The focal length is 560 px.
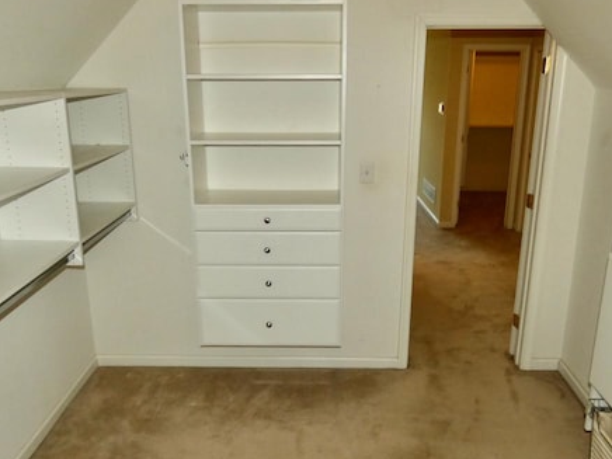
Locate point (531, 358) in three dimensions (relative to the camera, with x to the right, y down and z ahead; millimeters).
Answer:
(1360, 780, 3352)

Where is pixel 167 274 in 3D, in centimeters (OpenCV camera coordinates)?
(-81, 26, 328)

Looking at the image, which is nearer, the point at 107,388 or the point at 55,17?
the point at 55,17

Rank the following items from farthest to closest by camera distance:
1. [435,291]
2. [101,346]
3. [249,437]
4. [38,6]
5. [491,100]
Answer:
[491,100]
[435,291]
[101,346]
[249,437]
[38,6]

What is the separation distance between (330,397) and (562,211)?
1.66m

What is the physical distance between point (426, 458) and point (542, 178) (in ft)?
5.30

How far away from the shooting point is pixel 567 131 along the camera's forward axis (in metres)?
2.99

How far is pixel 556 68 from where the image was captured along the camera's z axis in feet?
9.58

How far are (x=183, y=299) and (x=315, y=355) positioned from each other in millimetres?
862

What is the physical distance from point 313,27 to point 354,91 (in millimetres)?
414

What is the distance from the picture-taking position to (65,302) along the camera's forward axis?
3.04 m

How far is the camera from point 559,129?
2986 millimetres

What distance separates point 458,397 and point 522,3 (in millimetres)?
2103

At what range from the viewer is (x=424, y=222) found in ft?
21.9

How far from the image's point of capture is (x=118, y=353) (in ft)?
11.3

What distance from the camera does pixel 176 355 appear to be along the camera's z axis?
3.42 metres

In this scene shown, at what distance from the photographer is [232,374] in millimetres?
3343

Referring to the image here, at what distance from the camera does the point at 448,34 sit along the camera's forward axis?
588 centimetres

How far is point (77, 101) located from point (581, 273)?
2.90 meters

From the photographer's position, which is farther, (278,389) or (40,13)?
(278,389)

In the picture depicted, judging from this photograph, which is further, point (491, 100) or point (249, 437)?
point (491, 100)

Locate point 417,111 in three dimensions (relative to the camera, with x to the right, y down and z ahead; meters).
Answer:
(0.59, -0.63, 2.98)

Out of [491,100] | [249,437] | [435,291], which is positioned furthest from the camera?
[491,100]
